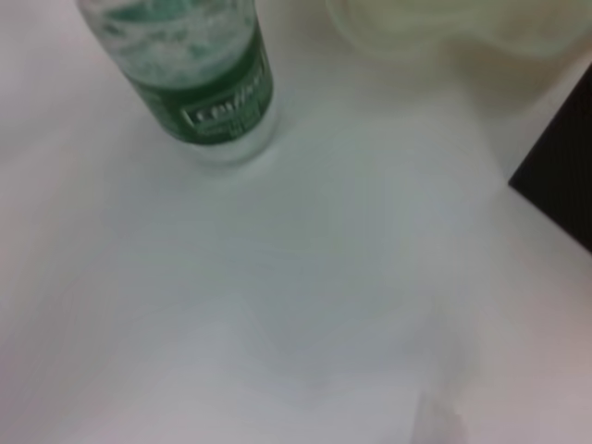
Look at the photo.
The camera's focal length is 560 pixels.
<question>depth from camera for the bottle at [199, 79]
1: 36.8 cm
2: 21.2 cm</question>
<answer>2</answer>
<question>Camera-to-spot at [178, 122] range?
1: 23.8 cm
2: 14.5 cm</question>
<answer>1</answer>
<question>At what distance from the camera does the spot at [6, 129] appear?
1: 30.4 cm
2: 63.2 cm
3: 131.6 cm</question>
<answer>1</answer>
<question>Find the depth of the spot at [182, 288].
1: 40.5 cm
2: 26.9 cm</question>
<answer>2</answer>
